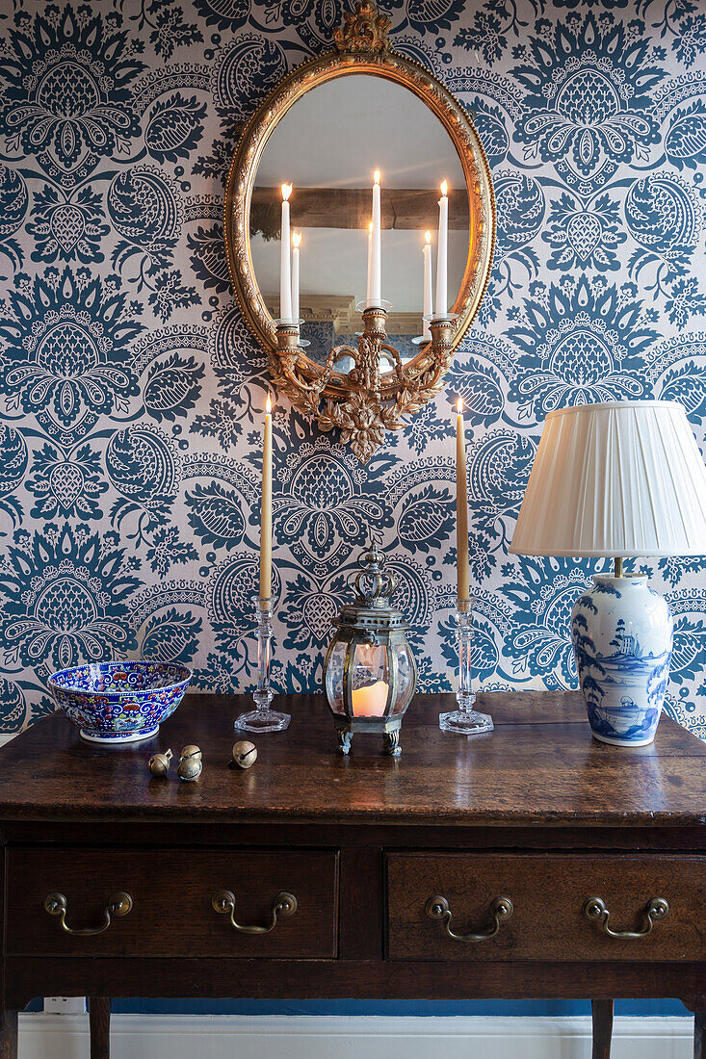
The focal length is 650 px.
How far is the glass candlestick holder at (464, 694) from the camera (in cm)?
131.4
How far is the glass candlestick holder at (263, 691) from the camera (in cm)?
131.3
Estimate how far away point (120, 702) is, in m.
1.186
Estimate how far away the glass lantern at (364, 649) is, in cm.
115.3
